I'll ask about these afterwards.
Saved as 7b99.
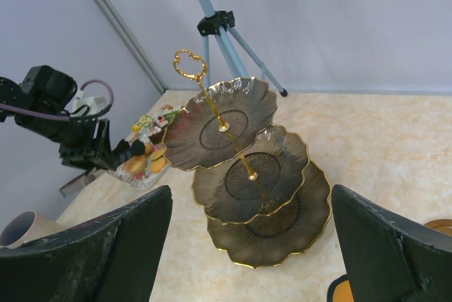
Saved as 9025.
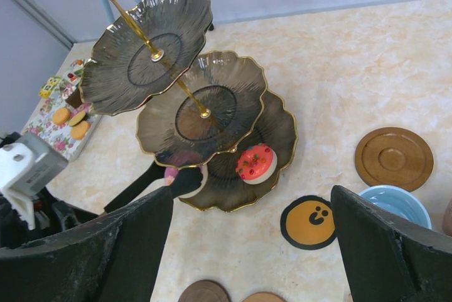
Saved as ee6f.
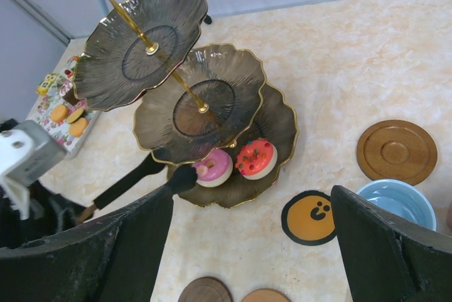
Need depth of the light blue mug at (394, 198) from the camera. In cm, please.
approx. 35.2 cm
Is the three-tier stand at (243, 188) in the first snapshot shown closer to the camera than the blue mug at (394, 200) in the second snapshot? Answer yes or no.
no
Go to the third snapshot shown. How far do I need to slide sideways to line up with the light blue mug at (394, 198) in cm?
right: 18.1 cm
